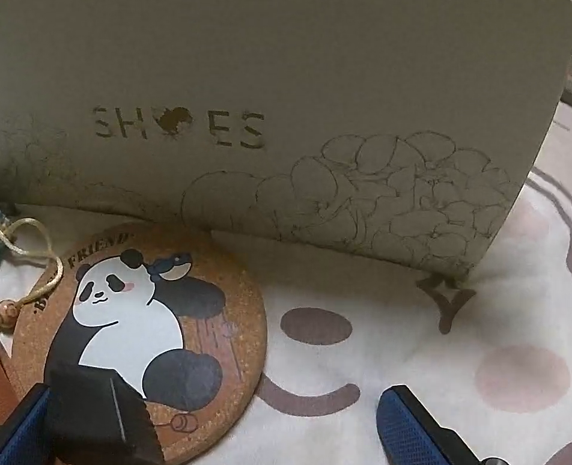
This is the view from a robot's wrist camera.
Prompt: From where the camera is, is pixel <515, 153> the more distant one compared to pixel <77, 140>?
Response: no

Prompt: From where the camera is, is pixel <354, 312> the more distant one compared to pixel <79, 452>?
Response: yes

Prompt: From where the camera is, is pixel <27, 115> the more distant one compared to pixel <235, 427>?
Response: yes

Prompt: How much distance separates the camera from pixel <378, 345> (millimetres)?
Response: 117 millimetres

